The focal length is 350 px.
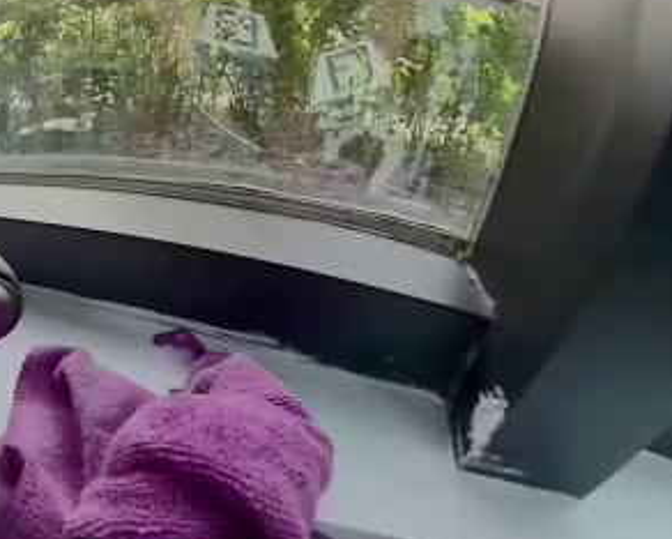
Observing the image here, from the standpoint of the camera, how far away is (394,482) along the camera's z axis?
0.13 m

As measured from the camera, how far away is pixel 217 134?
0.758ft

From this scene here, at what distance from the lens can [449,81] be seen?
0.20 meters

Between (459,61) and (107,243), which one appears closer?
(107,243)

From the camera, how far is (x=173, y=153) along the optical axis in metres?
0.24

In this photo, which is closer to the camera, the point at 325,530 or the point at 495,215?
the point at 325,530

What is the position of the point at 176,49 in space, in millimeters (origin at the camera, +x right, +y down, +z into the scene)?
(-98, -154, 208)

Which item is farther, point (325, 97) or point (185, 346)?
point (325, 97)

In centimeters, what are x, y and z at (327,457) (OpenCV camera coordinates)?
(0.0, 5.6, 9.6)

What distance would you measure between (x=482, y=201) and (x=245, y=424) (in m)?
0.20

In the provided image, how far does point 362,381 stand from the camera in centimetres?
18.0

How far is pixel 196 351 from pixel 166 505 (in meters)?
0.12

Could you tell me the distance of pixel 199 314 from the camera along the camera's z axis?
0.593ft

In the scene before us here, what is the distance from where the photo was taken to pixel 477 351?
0.552 feet

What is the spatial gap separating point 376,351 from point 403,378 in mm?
23

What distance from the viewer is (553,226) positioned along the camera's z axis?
0.450 feet

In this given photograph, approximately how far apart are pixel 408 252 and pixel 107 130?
0.24 meters
